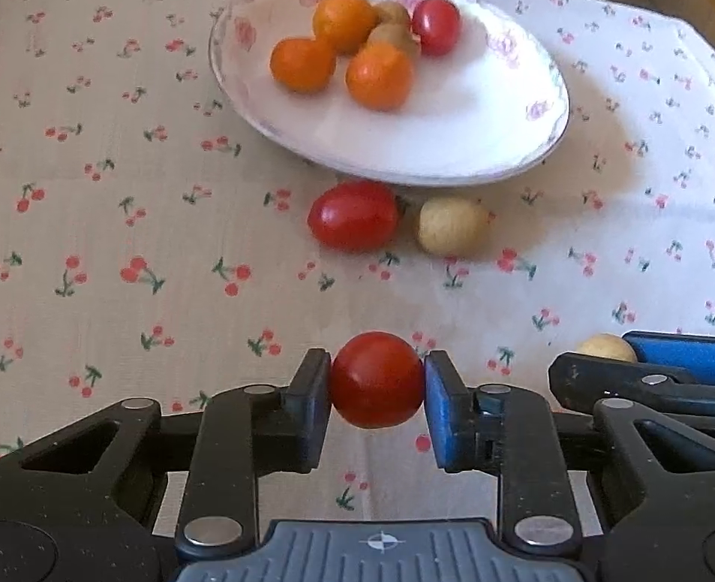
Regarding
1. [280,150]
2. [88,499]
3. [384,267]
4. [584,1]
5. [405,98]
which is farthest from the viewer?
[584,1]

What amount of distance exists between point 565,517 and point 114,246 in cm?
20.6

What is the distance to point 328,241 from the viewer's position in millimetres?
229

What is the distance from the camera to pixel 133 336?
202 mm

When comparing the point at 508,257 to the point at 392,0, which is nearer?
the point at 508,257

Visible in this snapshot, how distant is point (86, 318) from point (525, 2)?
36.7 centimetres

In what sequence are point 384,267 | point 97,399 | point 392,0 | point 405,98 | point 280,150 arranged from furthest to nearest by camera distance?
point 392,0 > point 405,98 > point 280,150 > point 384,267 > point 97,399

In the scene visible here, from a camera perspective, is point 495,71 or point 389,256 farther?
point 495,71

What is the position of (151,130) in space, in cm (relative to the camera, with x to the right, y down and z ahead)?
(-10.1, -7.7, 25.4)

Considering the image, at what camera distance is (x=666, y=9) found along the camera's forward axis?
0.933 m

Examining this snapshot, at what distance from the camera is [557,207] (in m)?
0.270

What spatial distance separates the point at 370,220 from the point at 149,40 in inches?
7.34

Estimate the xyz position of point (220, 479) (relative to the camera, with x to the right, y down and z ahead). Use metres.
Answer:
(-0.020, 0.027, 0.076)

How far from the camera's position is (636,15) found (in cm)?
39.2

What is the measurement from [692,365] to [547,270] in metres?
0.096

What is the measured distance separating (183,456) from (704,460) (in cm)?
8.9

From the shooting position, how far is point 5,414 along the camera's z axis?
0.573 feet

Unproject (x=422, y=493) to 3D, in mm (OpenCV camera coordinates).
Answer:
(22, 73, 192)

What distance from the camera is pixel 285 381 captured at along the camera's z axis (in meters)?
0.206

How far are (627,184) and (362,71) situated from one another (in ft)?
0.533

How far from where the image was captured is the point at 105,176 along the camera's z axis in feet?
0.771

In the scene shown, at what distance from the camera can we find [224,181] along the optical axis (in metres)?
0.246
